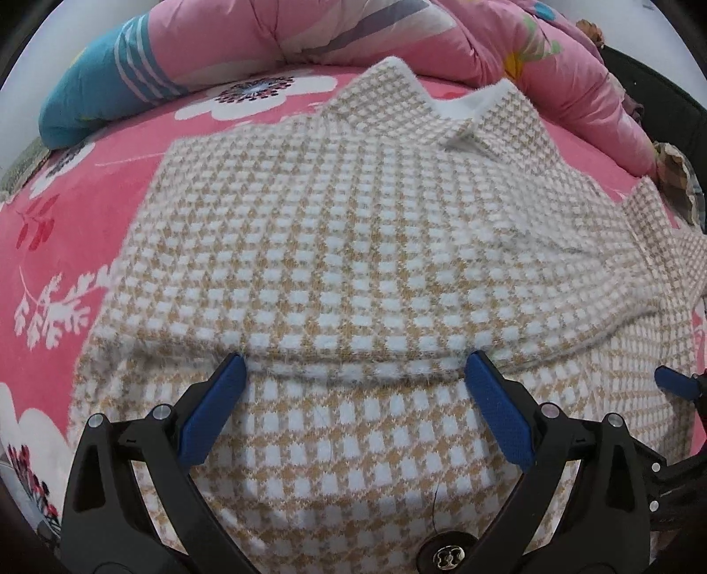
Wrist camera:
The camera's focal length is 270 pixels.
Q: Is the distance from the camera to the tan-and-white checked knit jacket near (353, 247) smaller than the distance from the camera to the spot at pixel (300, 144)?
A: yes
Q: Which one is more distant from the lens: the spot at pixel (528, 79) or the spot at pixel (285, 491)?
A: the spot at pixel (528, 79)
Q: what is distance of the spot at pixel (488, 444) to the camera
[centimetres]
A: 8.6cm or so.
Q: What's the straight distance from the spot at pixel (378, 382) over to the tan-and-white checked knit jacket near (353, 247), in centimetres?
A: About 6.2cm apart.
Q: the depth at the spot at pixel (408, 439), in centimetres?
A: It's about 9.1cm away.
